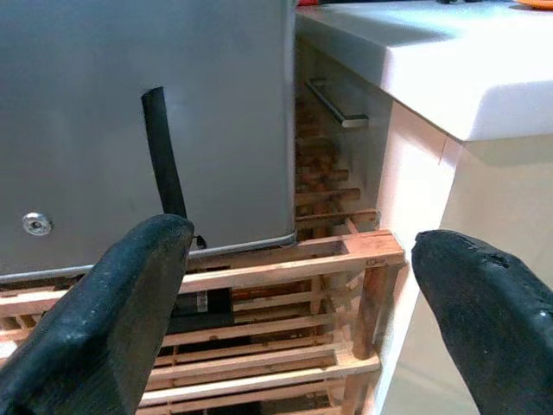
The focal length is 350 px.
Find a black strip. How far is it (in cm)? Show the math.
Location: (165, 164)
Edges: (151, 156), (173, 152)
Apparent span = √((173 - 151)² + (156 - 152)²) = 22 px
Real span ≈ 1.6 cm
Distance = focal length · real span / apparent span = 350 · 1.6 / 22 = 25.5 cm
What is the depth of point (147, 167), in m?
0.248
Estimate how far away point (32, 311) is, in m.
0.293
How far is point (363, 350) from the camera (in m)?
0.406
